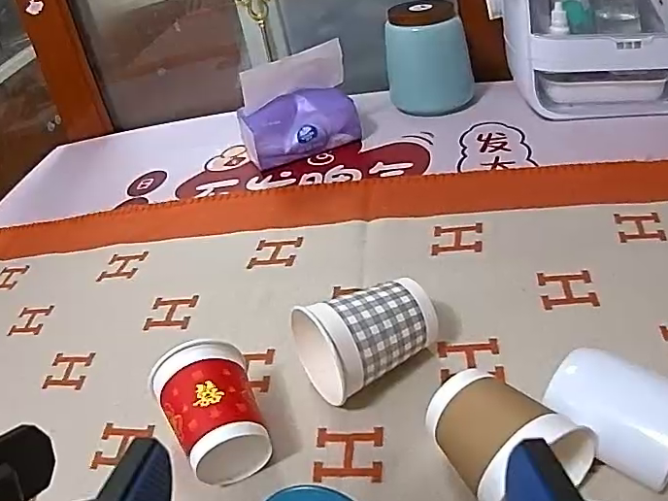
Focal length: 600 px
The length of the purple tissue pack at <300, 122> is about 139 mm.
